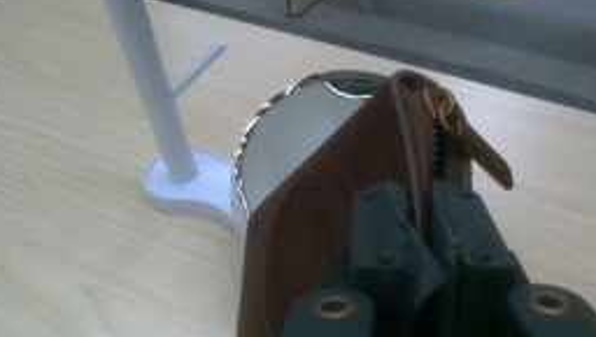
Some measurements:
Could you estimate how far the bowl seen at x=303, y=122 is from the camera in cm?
29.7
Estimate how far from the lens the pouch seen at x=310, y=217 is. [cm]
17.1
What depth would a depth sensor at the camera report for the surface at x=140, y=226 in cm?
37.5
